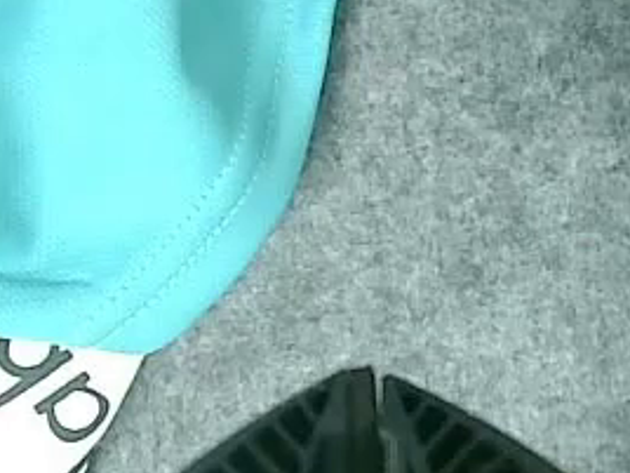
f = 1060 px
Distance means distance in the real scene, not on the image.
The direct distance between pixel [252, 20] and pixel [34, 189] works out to 0.054 m.
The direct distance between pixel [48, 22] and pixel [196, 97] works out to 0.028 m.
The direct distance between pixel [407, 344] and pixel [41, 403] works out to 0.078 m.
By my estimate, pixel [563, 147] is 0.230 m from the camera.
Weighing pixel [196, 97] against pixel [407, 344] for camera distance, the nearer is pixel [196, 97].
